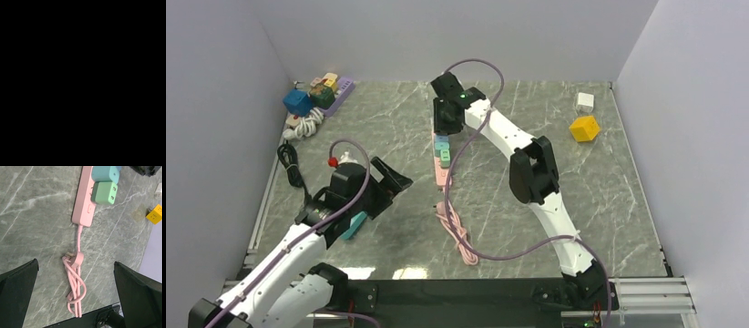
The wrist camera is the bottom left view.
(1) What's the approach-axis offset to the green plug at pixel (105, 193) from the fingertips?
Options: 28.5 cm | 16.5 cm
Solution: 16.5 cm
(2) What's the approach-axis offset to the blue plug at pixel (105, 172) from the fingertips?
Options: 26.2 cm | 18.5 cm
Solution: 18.5 cm
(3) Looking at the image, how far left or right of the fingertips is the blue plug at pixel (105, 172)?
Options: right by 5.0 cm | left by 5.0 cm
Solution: right by 5.0 cm
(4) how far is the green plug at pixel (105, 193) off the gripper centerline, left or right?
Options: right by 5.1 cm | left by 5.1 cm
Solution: right by 5.1 cm
